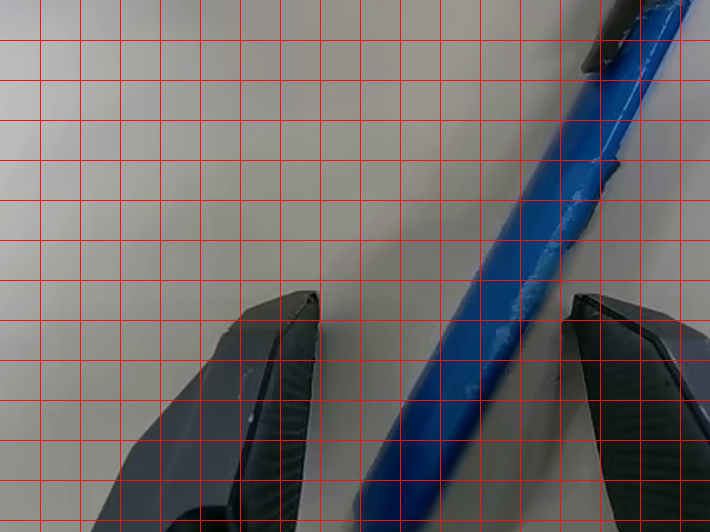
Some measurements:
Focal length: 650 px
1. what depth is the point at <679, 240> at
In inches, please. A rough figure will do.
4
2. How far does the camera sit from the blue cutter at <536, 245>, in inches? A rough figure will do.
4
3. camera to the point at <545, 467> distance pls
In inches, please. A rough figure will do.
4
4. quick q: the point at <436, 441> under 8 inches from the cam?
yes
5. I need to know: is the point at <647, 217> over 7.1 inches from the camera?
no
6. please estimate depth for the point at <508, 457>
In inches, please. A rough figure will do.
4
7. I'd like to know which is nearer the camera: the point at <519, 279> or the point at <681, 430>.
point at <681, 430>
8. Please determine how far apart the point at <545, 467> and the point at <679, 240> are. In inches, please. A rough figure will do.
2
